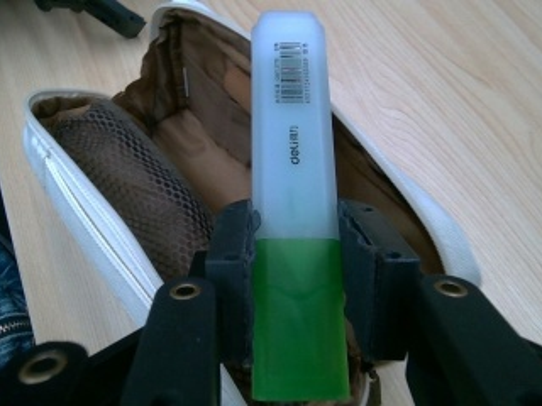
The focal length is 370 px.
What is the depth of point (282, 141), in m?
0.099
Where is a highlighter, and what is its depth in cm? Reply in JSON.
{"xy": [300, 373], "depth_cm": 8.1}
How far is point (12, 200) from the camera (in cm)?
25.7
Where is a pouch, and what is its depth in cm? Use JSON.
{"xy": [138, 154], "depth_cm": 19.2}
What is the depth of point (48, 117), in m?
0.196
